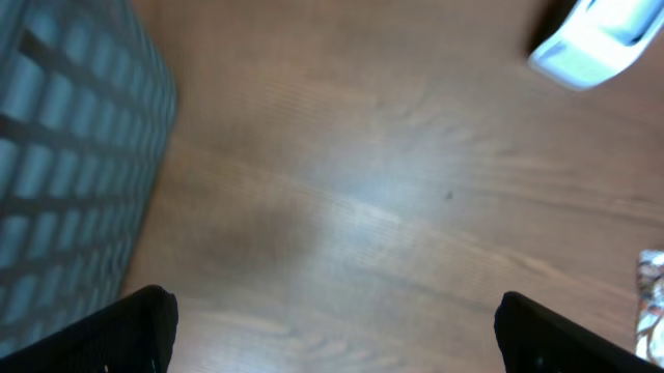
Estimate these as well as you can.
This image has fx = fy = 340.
Q1. From the camera, how far is point (258, 322)?
A1. 0.384 meters

Q2. Find the difference in distance from the camera, point (299, 274) versus point (132, 28).
A2. 0.164 meters

Q3. nearer the camera? point (582, 290) or point (68, 314)
A3. point (68, 314)

